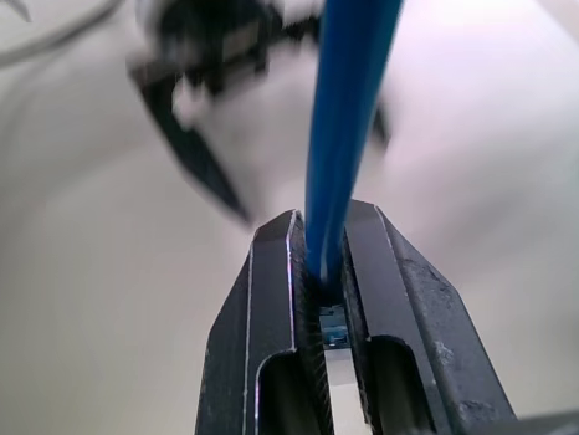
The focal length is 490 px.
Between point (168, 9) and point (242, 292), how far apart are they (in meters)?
0.170

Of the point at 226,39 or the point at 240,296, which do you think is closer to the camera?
the point at 240,296

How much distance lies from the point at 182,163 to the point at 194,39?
0.057 m

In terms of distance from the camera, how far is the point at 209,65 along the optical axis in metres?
0.225

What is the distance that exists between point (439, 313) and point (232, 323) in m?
0.028

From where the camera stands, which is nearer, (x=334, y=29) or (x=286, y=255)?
(x=334, y=29)

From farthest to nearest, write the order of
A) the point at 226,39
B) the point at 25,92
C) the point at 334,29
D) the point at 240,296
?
the point at 25,92
the point at 226,39
the point at 240,296
the point at 334,29

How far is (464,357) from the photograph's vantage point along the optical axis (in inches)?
2.42

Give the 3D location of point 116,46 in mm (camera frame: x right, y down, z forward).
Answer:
(-113, -111, 311)

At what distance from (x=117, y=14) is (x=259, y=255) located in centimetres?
30.5

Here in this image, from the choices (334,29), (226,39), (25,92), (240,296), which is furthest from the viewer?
(25,92)

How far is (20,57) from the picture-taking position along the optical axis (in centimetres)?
32.1

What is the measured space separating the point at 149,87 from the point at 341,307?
0.177 metres

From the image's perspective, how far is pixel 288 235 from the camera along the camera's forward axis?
0.083 metres

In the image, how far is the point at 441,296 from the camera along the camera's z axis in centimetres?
6.8

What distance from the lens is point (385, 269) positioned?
7.1 centimetres

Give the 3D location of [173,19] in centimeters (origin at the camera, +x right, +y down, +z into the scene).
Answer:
(-5.0, -8.6, 20.8)

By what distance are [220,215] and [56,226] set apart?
0.304 feet

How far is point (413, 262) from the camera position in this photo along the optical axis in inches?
2.87

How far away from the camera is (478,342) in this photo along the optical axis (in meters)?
0.065

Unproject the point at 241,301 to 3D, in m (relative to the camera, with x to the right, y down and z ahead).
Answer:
(-0.007, 0.012, 0.073)

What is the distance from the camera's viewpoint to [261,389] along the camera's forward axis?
2.45 inches

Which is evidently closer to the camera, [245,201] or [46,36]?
[245,201]
